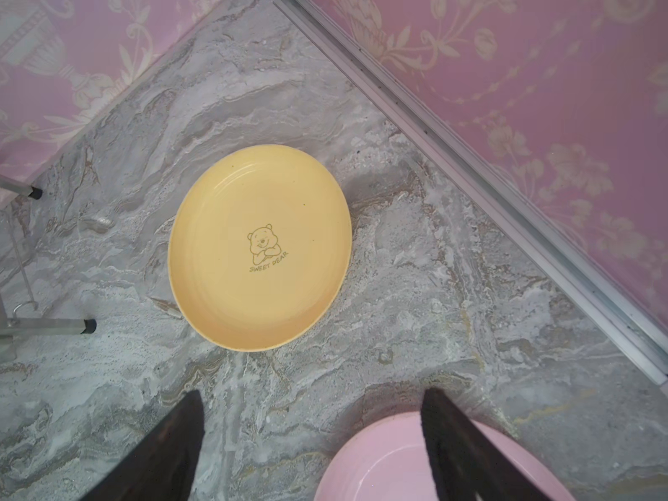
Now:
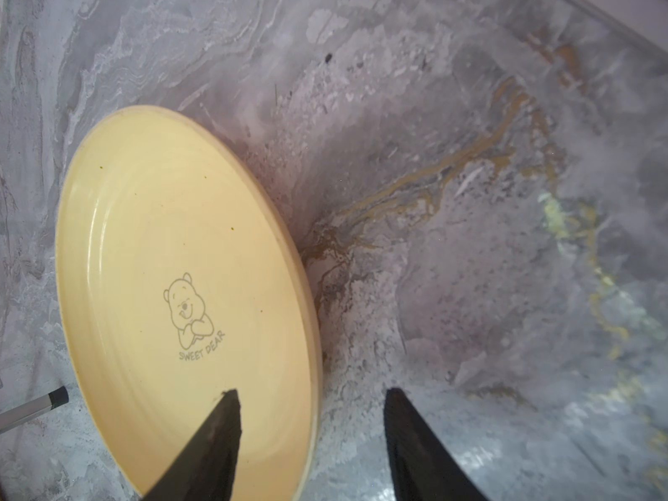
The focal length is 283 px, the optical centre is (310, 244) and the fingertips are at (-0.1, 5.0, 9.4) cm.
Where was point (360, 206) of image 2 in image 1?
[364, 201]
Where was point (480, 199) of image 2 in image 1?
[404, 202]
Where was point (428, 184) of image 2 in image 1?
[389, 196]
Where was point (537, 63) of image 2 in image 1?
[419, 168]
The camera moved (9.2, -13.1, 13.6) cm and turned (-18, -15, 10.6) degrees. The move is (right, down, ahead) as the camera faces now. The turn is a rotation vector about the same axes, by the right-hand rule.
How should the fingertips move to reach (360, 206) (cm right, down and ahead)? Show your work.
In image 1: (364, 201)
Lens distortion: small
Corrected for the turn = (364, 201) rotated by (18, 15, -10.6) degrees = (438, 73)
Shift in y = 73 − 206 = -133 px
Pixels from centre = 73 − 244 = -171 px
Depth = (focal length × move down − pixels from centre × move ahead) ÷ shift = (283 × (-13.1) − (-171) × 13.6) ÷ (-133) = (-3707.3 − (-2325.6)) ÷ (-133) = -1381.7 ÷ (-133) = 10.4 cm
Right of the camera = (x − centre x) × depth ÷ focal length = (360 − 310) × 10.4 ÷ 283 = 1.8 cm
Down from the camera = (y − centre y) × depth ÷ focal length = (206 − 244) × 10.4 ÷ 283 = -1.4 cm
From the fingertips = (right, down, depth) − fingertips = (1.8, -1.4, 10.4) − (-0.1, 5.0, 9.4) = (1.9, -6.4, 1.0) cm
Would closing now pinch that exact spot? no
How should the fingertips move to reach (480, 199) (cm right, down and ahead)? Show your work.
In image 1: (404, 202)
Lens distortion: small
Corrected for the turn = (404, 202) rotated by (18, 15, -10.6) degrees = (493, 59)
Shift in y = 59 − 199 = -140 px
Pixels from centre = 59 − 244 = -185 px
Depth = (focal length × move down − pixels from centre × move ahead) ÷ shift = (283 × (-13.1) − (-185) × 13.6) ÷ (-140) = (-3707.3 − (-2516)) ÷ (-140) = -1191.3 ÷ (-140) = 8.5 cm
Right of the camera = (x − centre x) × depth ÷ focal length = (480 − 310) × 8.5 ÷ 283 = 5.1 cm
Down from the camera = (y − centre y) × depth ÷ focal length = (199 − 244) × 8.5 ÷ 283 = -1.4 cm
From the fingertips = (right, down, depth) − fingertips = (5.1, -1.4, 8.5) − (-0.1, 5.0, 9.4) = (5.2, -6.4, -0.9) cm
Would closing now pinch that exact spot? no
